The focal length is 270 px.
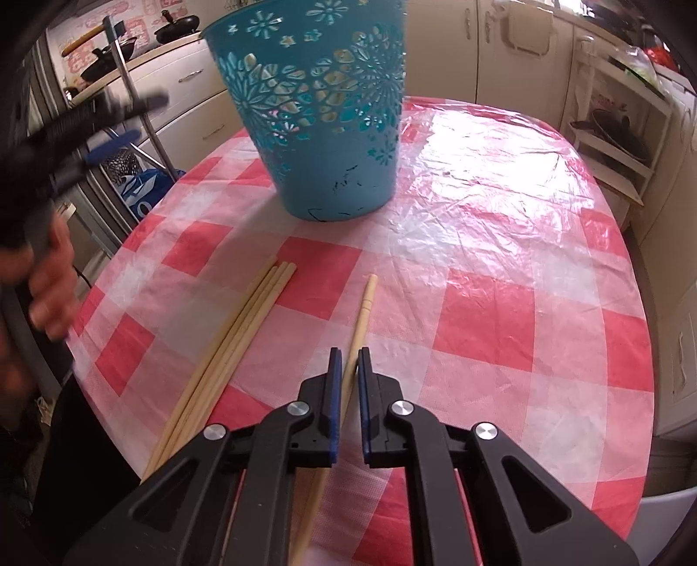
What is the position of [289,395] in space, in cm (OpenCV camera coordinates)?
(-3.0, 5.1, 12.3)

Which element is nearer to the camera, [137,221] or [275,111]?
[275,111]

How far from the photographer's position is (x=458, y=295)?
143 millimetres

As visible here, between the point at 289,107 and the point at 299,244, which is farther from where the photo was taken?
the point at 299,244

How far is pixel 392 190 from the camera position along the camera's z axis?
197mm

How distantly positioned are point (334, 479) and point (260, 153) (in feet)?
0.654

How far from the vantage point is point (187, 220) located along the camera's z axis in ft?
0.739

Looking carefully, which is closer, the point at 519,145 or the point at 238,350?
the point at 238,350

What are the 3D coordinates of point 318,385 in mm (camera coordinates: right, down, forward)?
(-12, 35, 96)

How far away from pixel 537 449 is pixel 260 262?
20.0 cm

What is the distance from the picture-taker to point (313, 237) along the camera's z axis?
18.6 centimetres

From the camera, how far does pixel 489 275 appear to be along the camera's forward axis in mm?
148

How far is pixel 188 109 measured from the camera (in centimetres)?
83.0

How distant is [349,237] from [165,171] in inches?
27.18

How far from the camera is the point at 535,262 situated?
0.147 m

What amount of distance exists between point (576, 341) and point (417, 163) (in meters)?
0.200

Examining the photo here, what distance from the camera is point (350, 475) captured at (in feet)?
0.319

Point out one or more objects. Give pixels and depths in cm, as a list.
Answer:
- pink-checked tablecloth (501, 314): 13.2 cm
- teal basket (323, 131): 13.0 cm
- single chopstick (363, 314): 14.5 cm
